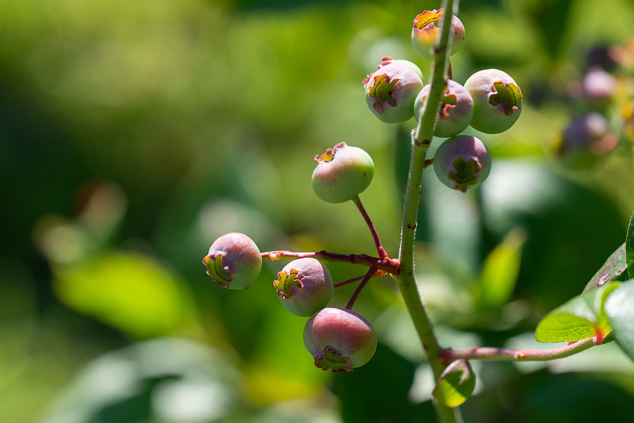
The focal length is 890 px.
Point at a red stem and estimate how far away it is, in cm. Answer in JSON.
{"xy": [516, 353], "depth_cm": 12.8}
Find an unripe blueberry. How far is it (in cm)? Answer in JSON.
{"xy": [339, 339], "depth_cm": 11.7}
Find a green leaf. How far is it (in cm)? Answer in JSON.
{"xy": [578, 318], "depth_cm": 11.8}
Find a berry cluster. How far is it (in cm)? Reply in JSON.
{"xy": [355, 176], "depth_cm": 12.8}
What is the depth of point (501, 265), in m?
0.18
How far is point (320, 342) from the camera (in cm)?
11.8
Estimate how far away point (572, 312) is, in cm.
11.5
